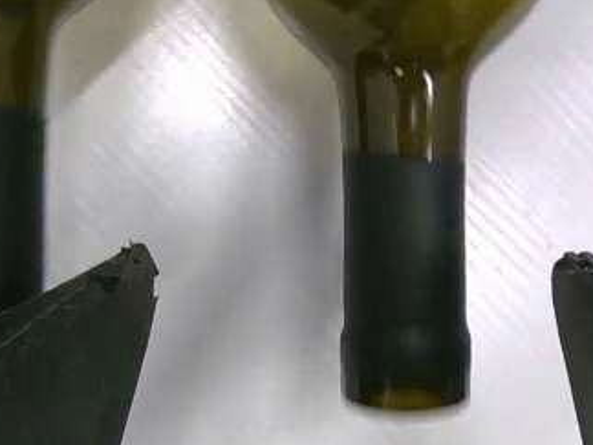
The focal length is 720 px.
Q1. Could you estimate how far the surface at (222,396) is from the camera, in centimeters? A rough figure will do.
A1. about 21 cm

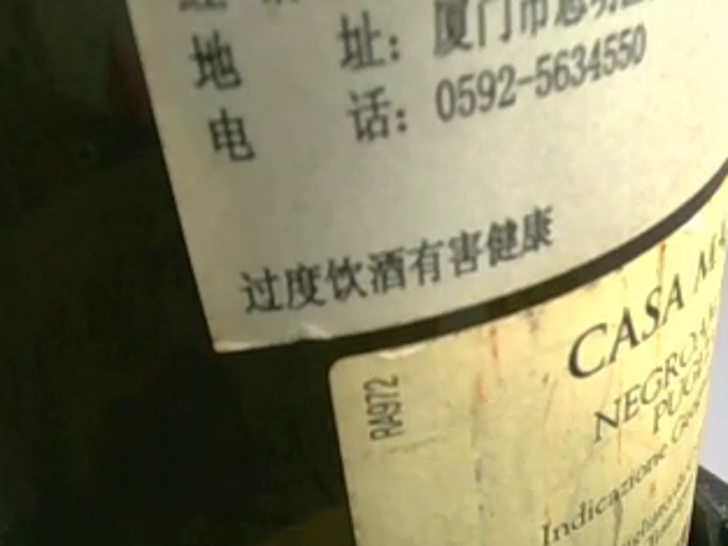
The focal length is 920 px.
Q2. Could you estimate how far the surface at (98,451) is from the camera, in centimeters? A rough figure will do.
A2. about 6 cm

